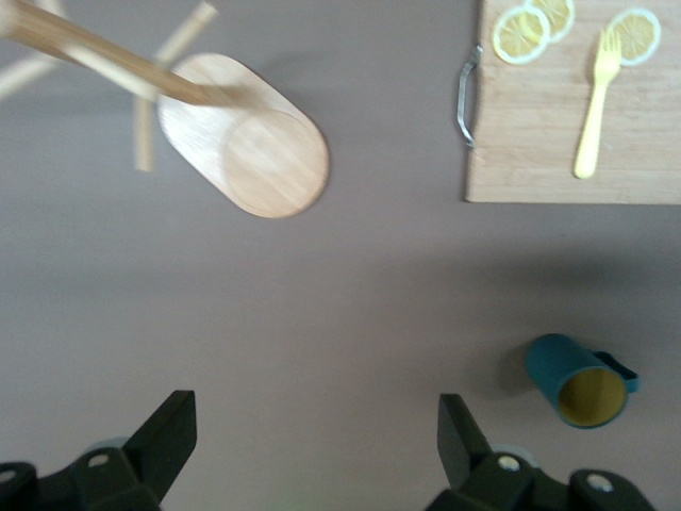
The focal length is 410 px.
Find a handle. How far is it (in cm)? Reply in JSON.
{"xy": [590, 144], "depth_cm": 47.4}
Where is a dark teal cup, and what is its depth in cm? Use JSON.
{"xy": [585, 383], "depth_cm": 51.6}
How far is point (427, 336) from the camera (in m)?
0.557
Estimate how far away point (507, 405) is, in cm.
57.9
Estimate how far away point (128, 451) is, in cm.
11.5
